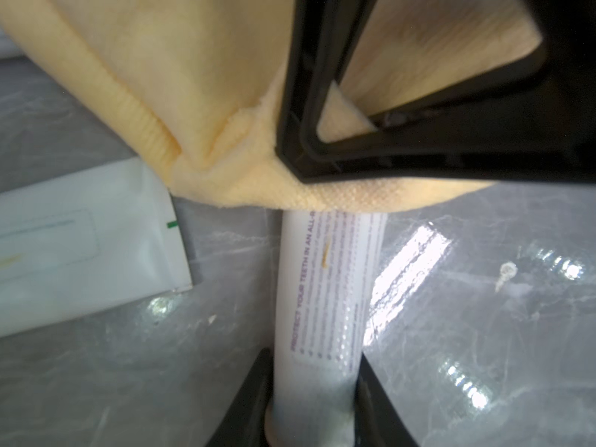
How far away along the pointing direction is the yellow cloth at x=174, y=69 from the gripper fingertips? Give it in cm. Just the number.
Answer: 2.6
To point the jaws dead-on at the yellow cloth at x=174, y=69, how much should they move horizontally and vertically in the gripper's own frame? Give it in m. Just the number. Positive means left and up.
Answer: (+0.043, +0.092)
